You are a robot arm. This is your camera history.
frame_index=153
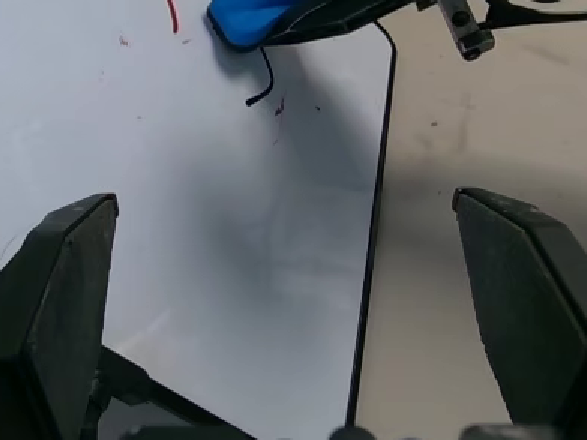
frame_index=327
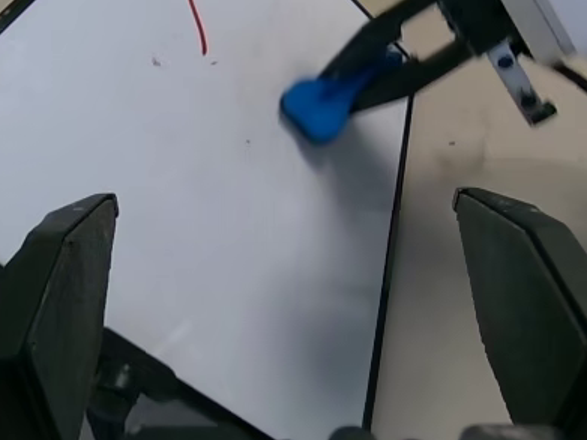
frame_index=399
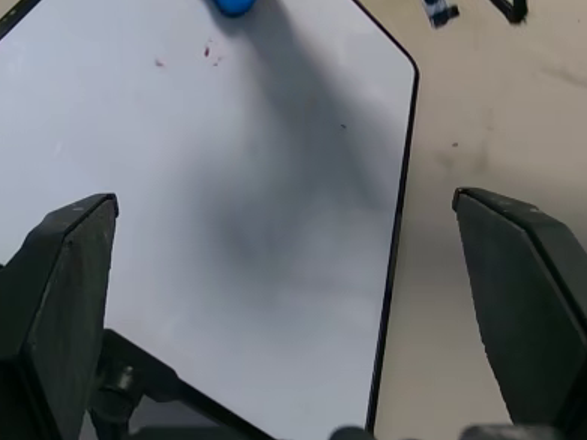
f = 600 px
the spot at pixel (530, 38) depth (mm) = 434
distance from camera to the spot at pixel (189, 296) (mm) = 204
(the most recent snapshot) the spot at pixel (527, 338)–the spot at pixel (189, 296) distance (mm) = 129
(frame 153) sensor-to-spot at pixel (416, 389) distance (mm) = 248
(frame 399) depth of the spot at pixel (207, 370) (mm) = 198
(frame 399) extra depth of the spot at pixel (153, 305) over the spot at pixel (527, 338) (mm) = 95
